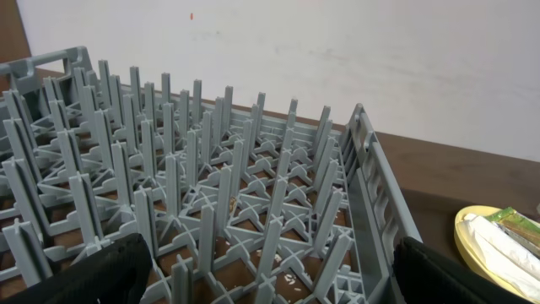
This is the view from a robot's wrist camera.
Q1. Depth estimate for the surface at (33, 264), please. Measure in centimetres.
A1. 18.2 centimeters

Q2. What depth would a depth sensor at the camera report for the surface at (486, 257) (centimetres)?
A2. 31.9 centimeters

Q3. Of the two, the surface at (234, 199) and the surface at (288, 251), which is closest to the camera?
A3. the surface at (288, 251)

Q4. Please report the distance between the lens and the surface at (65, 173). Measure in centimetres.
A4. 31.7 centimeters

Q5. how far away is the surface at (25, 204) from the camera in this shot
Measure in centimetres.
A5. 23.2 centimeters

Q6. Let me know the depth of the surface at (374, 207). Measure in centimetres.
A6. 29.1 centimeters

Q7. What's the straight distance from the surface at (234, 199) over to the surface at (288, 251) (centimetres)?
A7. 9.1 centimeters

